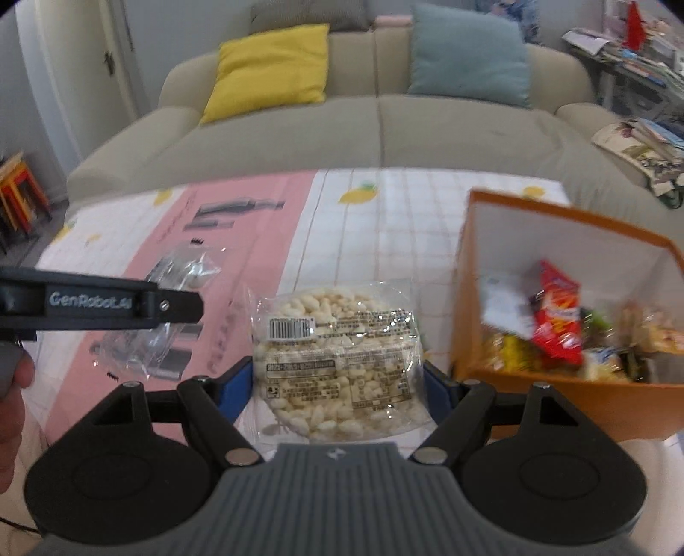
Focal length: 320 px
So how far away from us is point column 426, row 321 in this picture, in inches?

Its depth is about 13.3 inches.

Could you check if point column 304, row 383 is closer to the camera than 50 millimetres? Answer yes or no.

No.

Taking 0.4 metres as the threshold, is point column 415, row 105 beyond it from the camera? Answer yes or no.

Yes.

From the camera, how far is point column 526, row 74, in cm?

About 80.3 centimetres from the camera.

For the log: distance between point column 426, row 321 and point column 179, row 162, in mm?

Best guess: 780 millimetres.

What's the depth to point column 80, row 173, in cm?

Point column 80, row 173 sits about 74.3 centimetres away.

